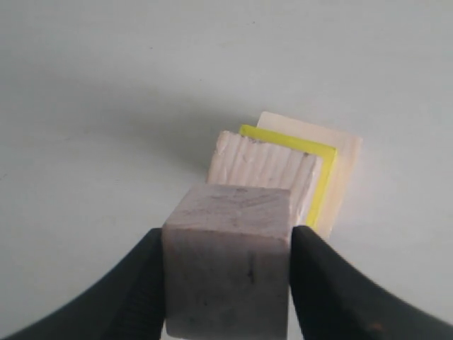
Q: Calculate the gripper-frame translation, excluding approach, that aligns the gripper with the small pale wooden cube at (x=225, y=235). (in mm)
A: 2 millimetres to the left and 18 millimetres up
Q: How much distance separates the camera from the small pale wooden cube at (x=225, y=235)?
(A) 98 millimetres
(B) 154 millimetres
A: (A) 98 millimetres
